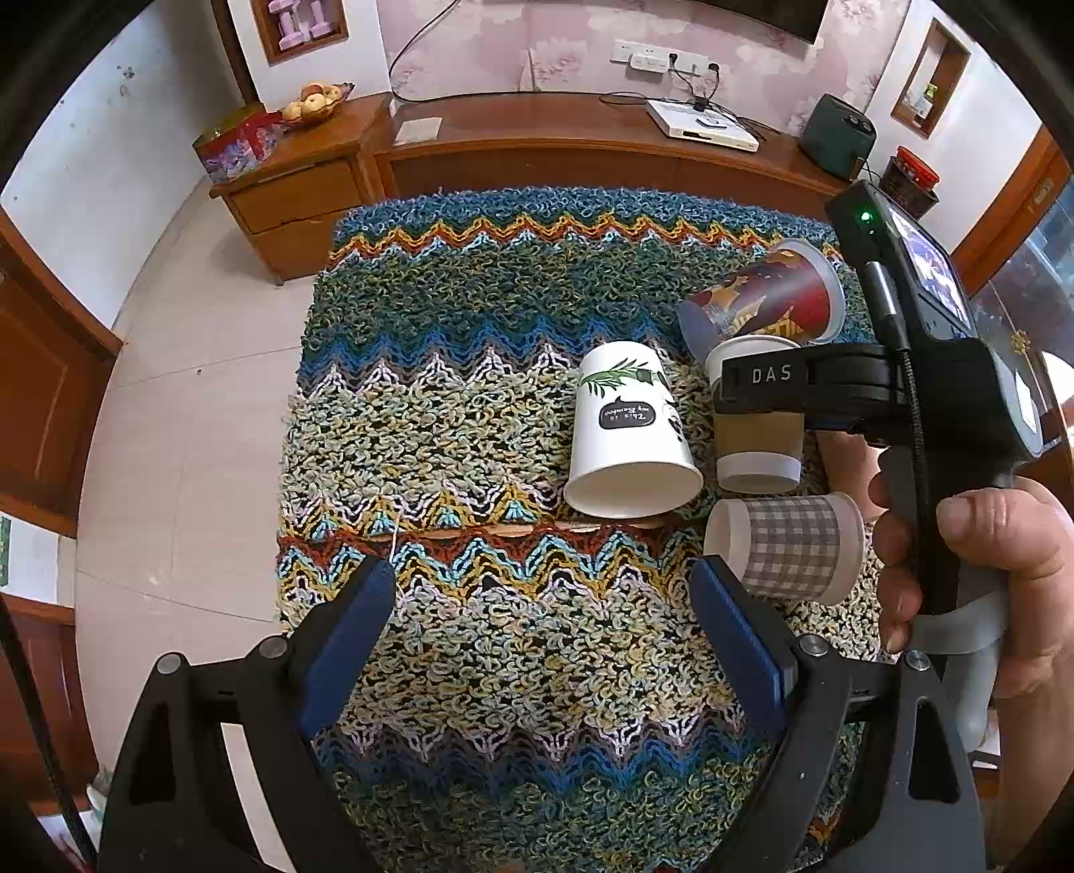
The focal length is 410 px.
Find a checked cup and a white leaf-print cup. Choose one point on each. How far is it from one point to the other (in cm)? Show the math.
Checked cup: at (788, 554), depth ≈ 18.4 cm
White leaf-print cup: at (628, 429), depth ≈ 19.3 cm
Gap across the image ≈ 11.0 cm
Depth gap = 19.3 − 18.4 = 0.9 cm
Total distance = √(gap across the image² + depth gap²) = √(11.0² + 0.9²) = 11.0 cm
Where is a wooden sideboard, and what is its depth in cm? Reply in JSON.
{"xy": [537, 147], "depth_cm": 91.3}
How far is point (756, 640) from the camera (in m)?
0.07
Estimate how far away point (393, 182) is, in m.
0.97
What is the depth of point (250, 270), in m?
1.18
